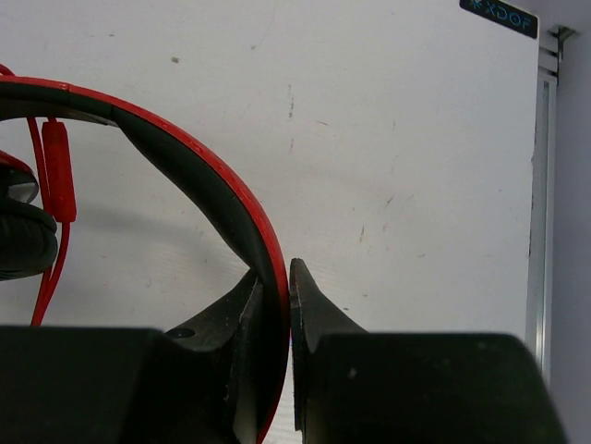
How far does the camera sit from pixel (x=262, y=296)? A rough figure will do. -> About 0.12 meters
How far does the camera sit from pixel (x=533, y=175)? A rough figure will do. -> About 0.41 meters
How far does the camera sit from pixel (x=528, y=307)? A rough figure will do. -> About 0.37 meters
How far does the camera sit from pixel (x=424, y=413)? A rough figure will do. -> About 0.03 meters
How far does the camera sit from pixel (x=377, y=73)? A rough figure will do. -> About 0.37 meters
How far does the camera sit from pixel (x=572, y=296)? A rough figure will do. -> About 0.39 meters
